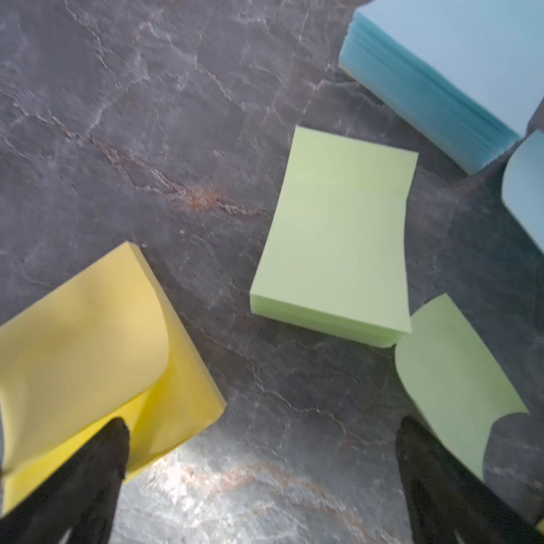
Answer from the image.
Input: Which way must you shift to be aligned with the thin green page at pixel column 457, row 384: left or right? Tell me briefly.
Output: Right, I think.
Input: Relative to my fingertips, how far to the side is the curled yellow page at pixel column 167, row 397? Answer in a sentence.
Output: It's 0.035m left.
Input: Tell me whether the jaws would still fall short of the thin green page at pixel column 457, row 384 once pushed 0.05m along their axis.
Output: no
